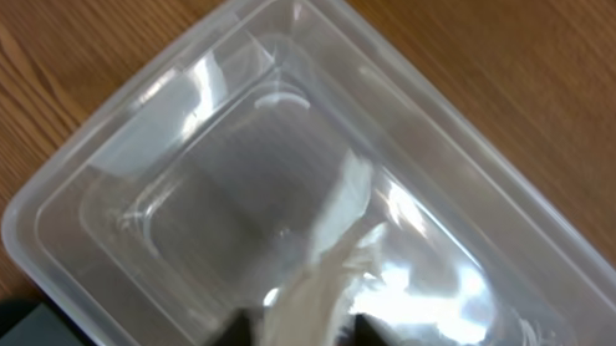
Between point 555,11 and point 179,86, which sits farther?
point 555,11

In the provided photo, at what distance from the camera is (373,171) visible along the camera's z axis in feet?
0.97

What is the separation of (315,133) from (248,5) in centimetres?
10.7

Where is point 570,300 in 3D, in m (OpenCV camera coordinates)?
(0.198, 0.096, 0.301)

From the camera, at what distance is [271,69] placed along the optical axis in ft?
0.97

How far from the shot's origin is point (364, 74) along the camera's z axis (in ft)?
1.00

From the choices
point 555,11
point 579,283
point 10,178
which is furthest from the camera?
point 555,11

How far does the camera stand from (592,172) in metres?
0.32

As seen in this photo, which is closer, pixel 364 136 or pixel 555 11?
pixel 364 136

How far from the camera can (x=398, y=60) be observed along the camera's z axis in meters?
0.31

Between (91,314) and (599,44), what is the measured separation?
0.44 meters

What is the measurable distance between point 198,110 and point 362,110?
0.387 ft

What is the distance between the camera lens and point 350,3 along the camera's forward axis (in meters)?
0.31

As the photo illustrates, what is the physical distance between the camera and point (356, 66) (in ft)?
1.00

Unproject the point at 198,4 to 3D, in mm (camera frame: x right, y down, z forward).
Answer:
(-80, -123, 296)

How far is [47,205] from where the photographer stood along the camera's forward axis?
268 mm

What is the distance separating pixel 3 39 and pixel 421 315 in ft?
1.15

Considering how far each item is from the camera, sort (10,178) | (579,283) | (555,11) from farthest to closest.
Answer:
(555,11), (579,283), (10,178)

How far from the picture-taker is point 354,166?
294 mm

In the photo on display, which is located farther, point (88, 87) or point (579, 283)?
point (579, 283)

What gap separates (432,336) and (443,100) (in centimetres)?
17.4

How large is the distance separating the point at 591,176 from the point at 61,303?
0.40m

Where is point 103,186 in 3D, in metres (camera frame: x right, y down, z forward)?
(-0.139, 0.009, 0.273)
